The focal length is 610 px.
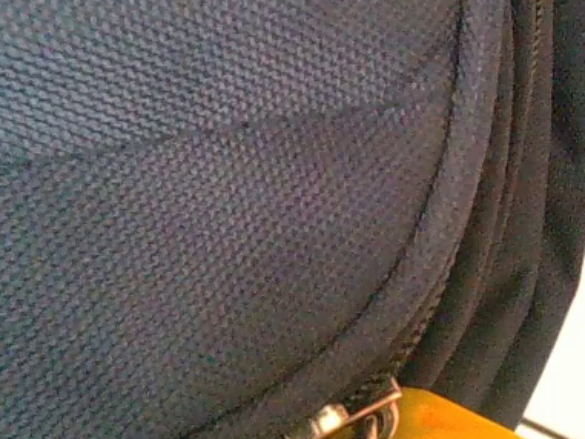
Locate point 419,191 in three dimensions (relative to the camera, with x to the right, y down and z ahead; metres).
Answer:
(0.014, -0.003, 0.066)

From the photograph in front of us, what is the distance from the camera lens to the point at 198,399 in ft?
0.204

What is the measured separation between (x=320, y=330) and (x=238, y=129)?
2.3 centimetres

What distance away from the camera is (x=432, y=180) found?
67 mm

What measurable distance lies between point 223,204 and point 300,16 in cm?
2.0

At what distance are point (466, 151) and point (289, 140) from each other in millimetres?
20

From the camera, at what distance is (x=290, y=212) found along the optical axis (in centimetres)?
6.2

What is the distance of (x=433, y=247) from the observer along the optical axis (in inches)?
2.63

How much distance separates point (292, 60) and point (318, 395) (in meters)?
0.035

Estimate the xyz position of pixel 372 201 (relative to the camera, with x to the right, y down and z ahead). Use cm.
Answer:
(0.9, -0.2, 6.4)

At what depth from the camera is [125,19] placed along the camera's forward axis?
58mm

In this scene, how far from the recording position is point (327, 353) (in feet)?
0.217

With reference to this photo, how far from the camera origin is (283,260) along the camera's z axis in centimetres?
6.3

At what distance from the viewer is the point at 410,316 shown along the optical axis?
0.067 metres

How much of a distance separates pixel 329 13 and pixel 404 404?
53mm

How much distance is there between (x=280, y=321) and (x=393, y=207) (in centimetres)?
1.7

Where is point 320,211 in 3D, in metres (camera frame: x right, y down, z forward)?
(0.003, -0.001, 0.063)

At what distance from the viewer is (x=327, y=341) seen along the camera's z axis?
66 mm
